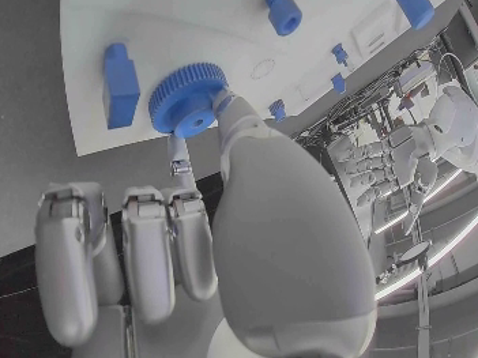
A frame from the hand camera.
If a depth image from this camera shows near things brighter, would the blue gear appear darker than the blue block near 120,79? -> Yes
At a constant speed, which of the blue gear or the blue block near 120,79 would the camera reach sooner if heading straight for it? -> The blue block
